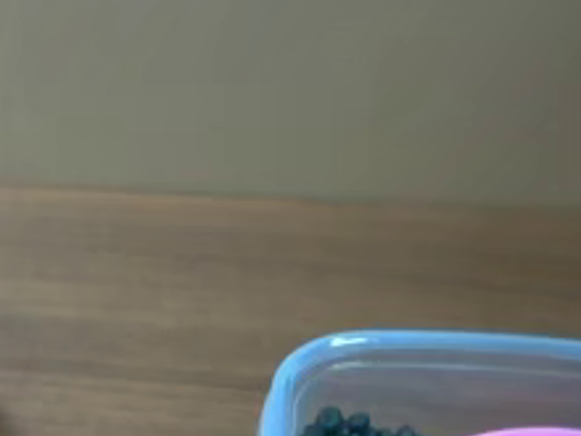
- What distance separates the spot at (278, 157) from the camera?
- approximately 24.6 in
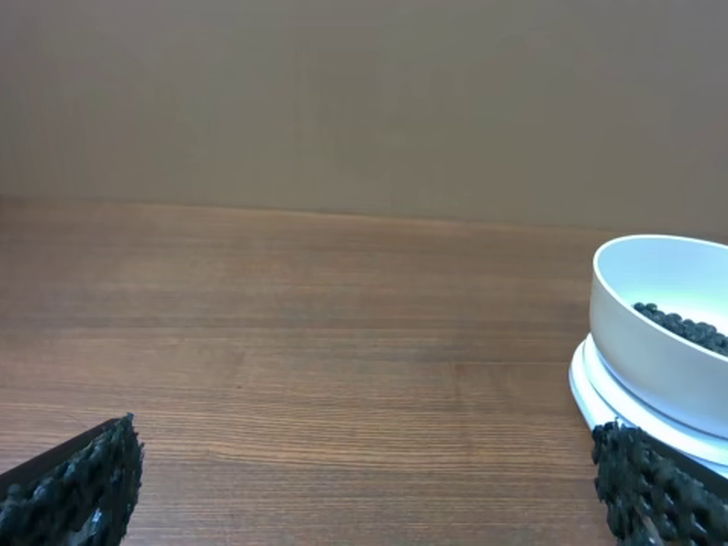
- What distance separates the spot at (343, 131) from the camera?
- approximately 22.7 in
